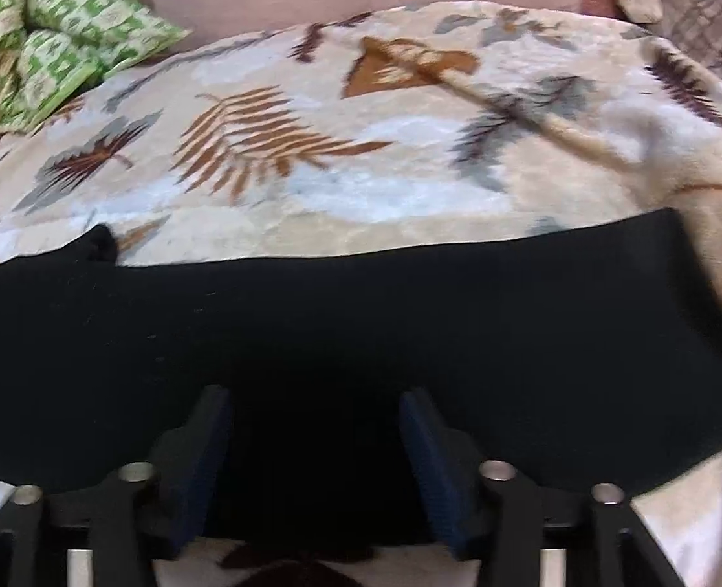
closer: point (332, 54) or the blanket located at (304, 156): The blanket located at (304, 156).
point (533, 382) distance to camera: 12.5 centimetres.
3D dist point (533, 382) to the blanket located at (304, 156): 18.6 centimetres.
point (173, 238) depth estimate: 21.2 centimetres.
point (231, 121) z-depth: 28.1 centimetres.
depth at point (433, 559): 10.7 centimetres.
